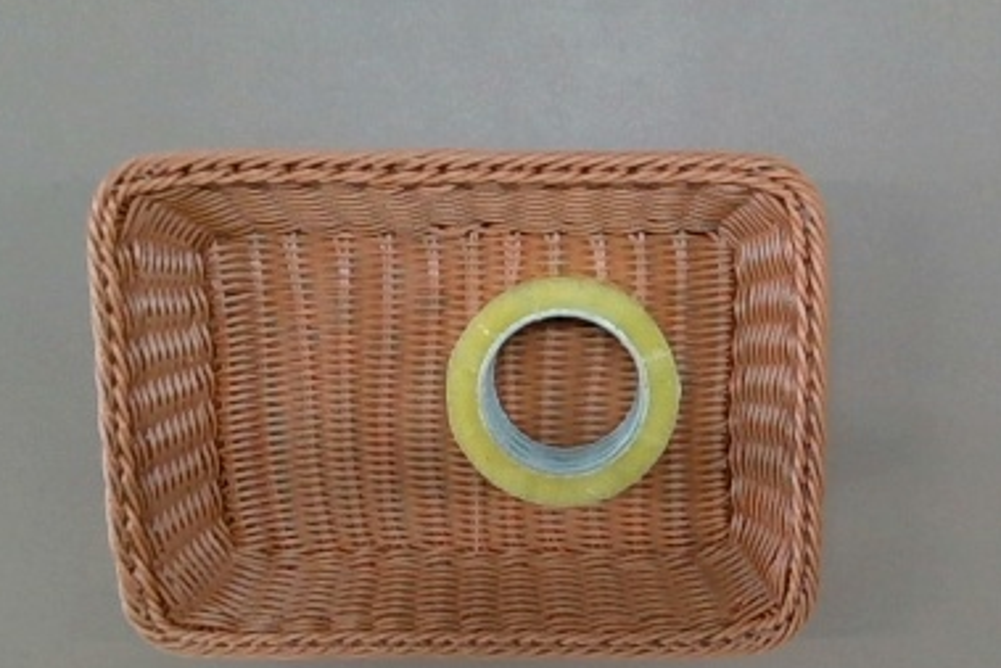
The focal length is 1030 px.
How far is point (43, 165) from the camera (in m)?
0.53
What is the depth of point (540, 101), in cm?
52.6
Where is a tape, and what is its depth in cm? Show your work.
Location: (534, 471)
Endpoints: (447, 392), (680, 392)
Size in pixels = 680 - 447 = 233 px
Physical size ≈ 11.2 cm
Depth = focal length × physical size / size in pixels = 1030 × 11.2 / 233 = 49.5 cm
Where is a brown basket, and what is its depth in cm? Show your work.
Location: (283, 299)
Endpoints: (101, 405), (822, 405)
Size in pixels = 822 - 101 = 721 px
Physical size ≈ 34.1 cm
Depth = focal length × physical size / size in pixels = 1030 × 34.1 / 721 = 48.7 cm
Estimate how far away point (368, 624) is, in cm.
51.6
